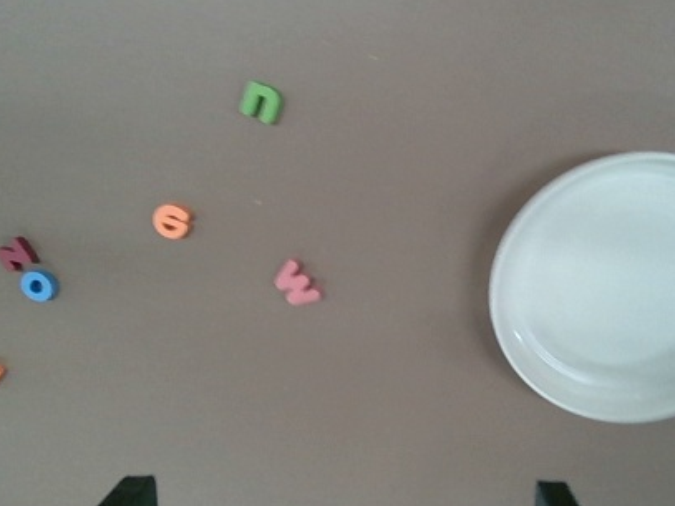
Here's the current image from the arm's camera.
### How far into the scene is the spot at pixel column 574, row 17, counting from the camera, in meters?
~0.403 m

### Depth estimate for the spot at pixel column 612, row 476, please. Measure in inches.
~19.6 in

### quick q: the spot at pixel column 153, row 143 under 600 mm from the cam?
yes

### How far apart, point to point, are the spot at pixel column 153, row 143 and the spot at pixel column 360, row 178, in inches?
~6.0 in

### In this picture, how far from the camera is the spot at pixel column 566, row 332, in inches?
~18.2 in

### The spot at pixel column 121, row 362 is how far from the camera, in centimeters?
~54.1 cm

